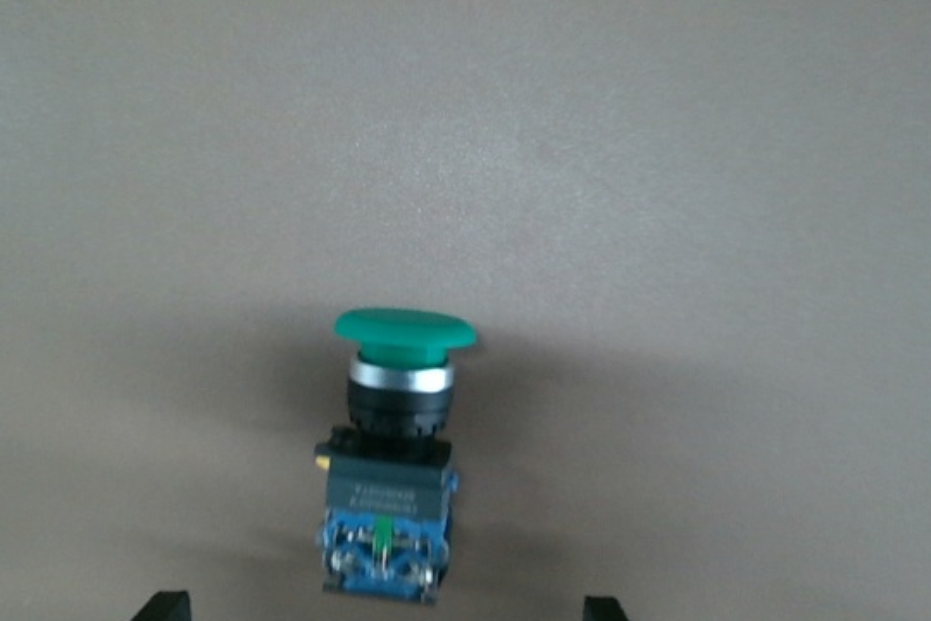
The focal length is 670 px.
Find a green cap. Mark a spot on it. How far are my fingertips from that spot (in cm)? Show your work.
Where the fingertips would meet: at (393, 613), depth ≈ 16.4 cm
Green cap: at (404, 340), depth ≈ 16.9 cm
Forward = object depth - fingertip depth = 16.9 - 16.4 = 0.5 cm
Right of the fingertips ≈ 0.3 cm
Down from the fingertips ≈ -6.7 cm
Straight-line distance = sqrt(forward^2 + right^2 + down^2) = sqrt(0.5^2 + 0.3^2 + (-6.7)^2) = 6.7 cm
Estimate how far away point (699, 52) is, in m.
0.186
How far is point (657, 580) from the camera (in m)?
0.206
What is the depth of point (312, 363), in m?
0.205
